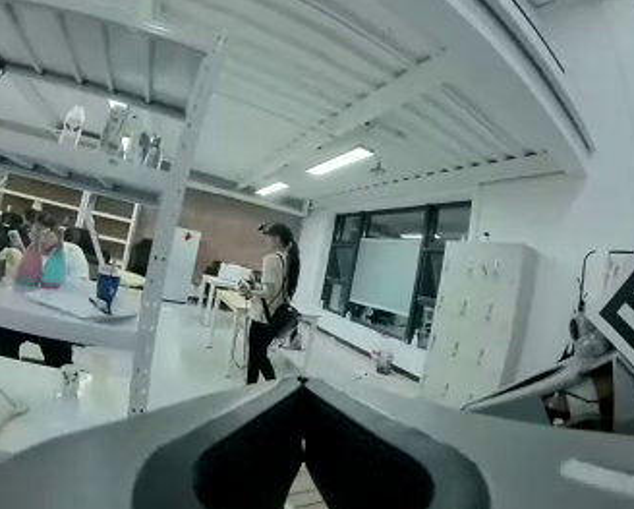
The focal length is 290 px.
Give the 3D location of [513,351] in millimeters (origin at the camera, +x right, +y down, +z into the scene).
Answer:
(1911, 959, 2511)

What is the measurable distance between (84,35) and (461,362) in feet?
11.790

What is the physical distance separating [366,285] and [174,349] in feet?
10.729

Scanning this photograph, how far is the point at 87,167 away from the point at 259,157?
4164mm

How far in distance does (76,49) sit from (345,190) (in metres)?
4.910

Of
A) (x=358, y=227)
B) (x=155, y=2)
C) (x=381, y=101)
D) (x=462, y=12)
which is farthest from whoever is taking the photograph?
(x=358, y=227)

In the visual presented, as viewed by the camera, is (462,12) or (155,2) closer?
(462,12)

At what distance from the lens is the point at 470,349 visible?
8.991ft

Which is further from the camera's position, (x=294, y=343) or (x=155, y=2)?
(x=294, y=343)

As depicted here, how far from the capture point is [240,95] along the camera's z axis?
2727 millimetres

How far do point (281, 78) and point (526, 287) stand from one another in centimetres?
308.0

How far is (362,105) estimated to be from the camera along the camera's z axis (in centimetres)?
249.6

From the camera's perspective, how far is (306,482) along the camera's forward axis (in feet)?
4.290

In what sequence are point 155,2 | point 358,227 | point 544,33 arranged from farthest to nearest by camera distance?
point 358,227, point 544,33, point 155,2

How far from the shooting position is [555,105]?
1775 millimetres

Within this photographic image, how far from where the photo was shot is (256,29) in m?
1.784

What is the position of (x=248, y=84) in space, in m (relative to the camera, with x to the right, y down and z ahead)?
(-0.655, -1.639, 2.508)

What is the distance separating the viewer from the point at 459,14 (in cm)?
112.1

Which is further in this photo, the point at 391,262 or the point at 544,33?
the point at 391,262

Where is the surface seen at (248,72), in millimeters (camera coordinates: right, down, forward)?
(-613, -1640, 2317)

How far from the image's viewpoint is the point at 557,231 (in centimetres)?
253.3

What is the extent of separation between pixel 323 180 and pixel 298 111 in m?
2.155

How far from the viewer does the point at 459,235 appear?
3.858 m
